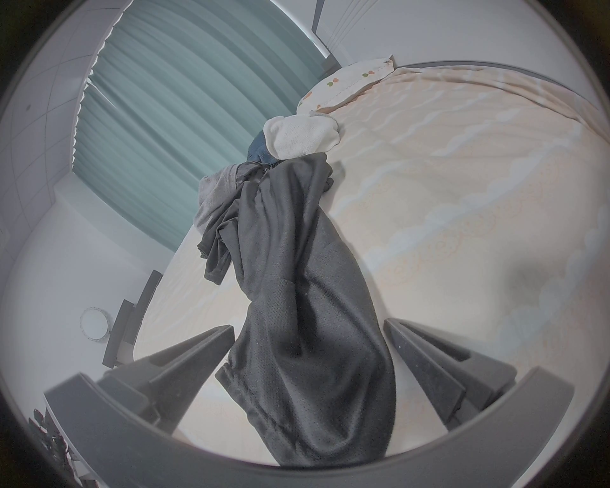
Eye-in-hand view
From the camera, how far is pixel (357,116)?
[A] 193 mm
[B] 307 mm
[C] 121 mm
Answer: B
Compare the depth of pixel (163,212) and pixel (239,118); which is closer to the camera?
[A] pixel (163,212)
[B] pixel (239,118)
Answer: B
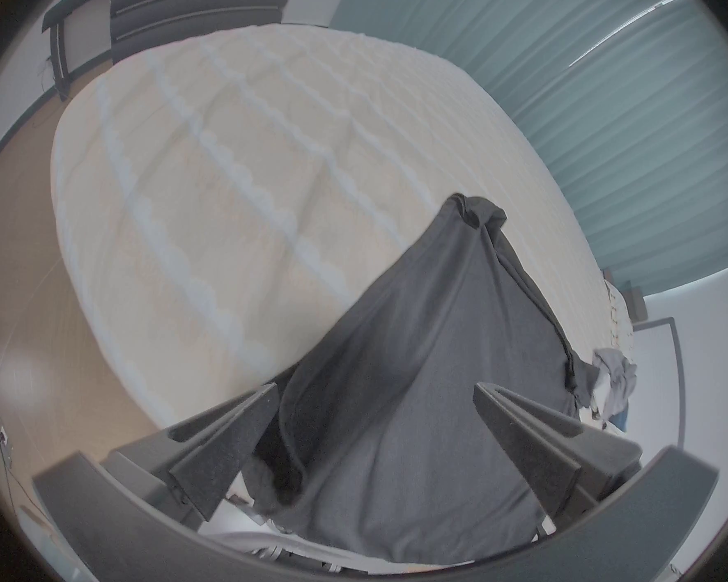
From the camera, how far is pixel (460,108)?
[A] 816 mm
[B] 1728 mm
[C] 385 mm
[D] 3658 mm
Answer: C
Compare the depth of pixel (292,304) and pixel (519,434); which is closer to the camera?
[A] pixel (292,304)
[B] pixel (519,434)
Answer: B
